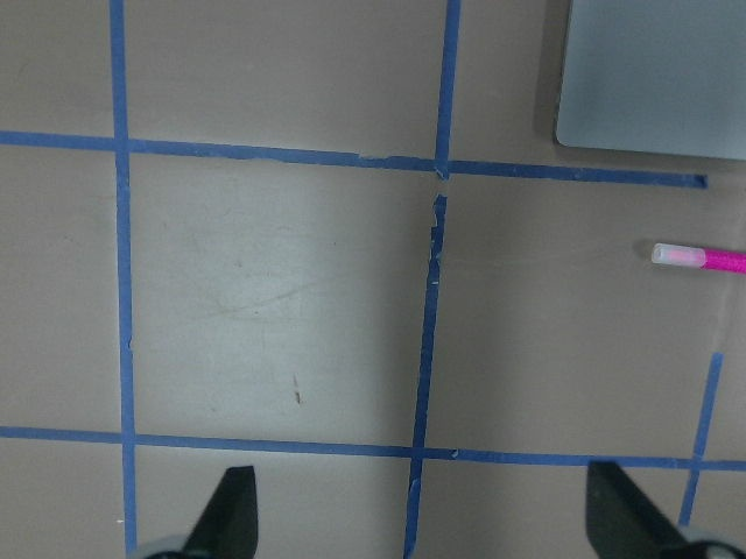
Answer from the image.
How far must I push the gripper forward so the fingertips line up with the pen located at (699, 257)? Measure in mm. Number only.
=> 265
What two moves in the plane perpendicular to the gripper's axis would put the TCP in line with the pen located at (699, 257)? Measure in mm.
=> 235 right, 46 up
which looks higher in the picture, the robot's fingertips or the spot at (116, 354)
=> the spot at (116, 354)
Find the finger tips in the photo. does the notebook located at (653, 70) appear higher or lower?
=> higher
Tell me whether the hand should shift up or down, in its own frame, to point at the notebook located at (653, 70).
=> up
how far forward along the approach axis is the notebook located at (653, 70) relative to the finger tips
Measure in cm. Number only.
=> 25.6
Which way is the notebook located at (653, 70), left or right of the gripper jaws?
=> right
